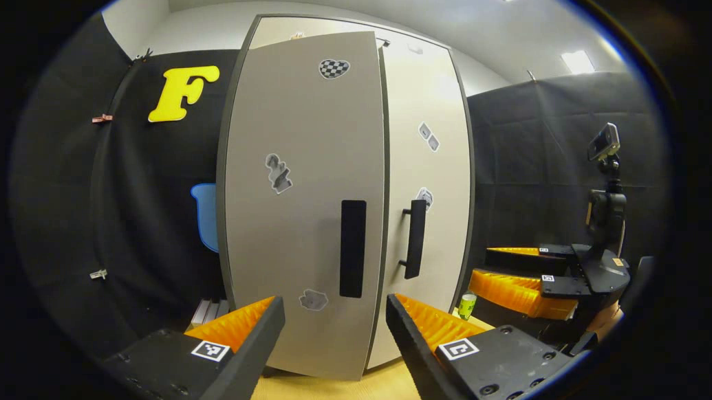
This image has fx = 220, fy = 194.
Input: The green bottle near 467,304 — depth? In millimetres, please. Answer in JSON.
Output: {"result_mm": 662}
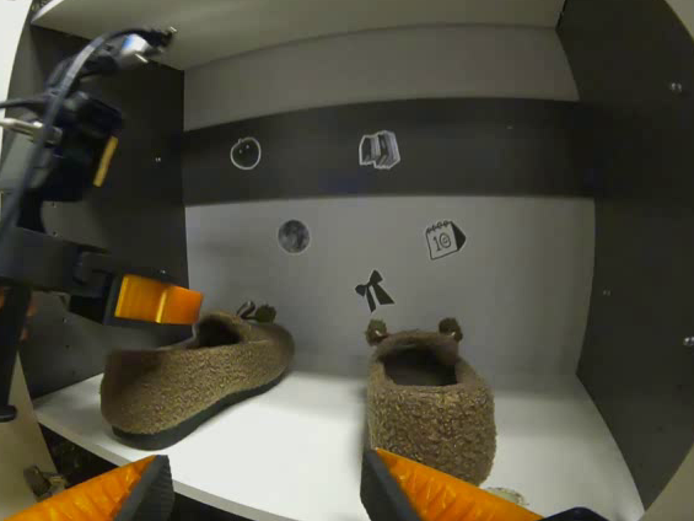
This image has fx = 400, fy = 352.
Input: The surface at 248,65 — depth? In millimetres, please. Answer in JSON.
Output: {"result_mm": 450}
